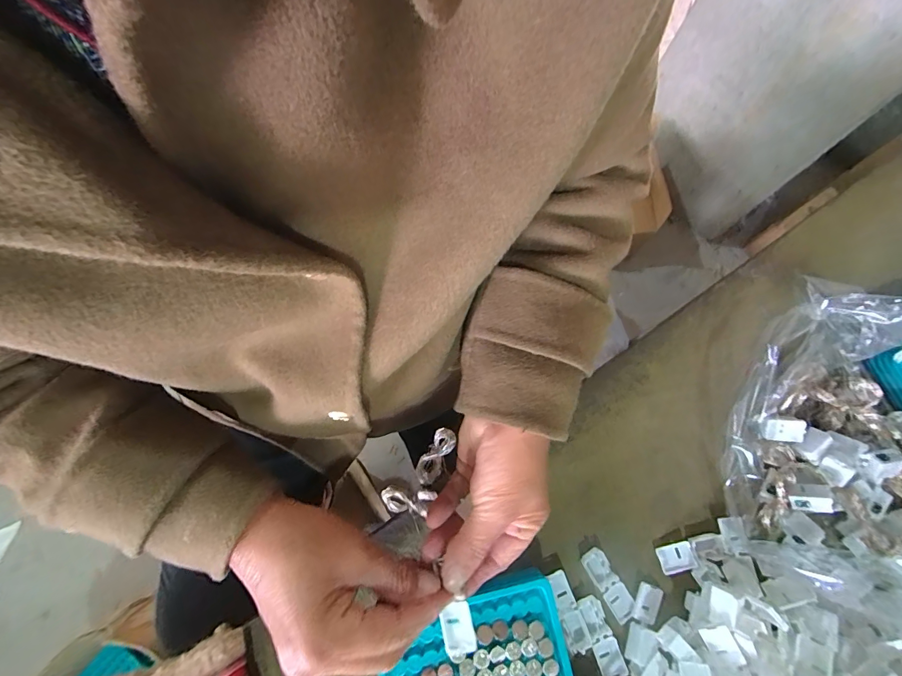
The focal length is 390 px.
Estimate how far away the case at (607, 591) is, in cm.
30.7
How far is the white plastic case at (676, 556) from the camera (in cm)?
31.8
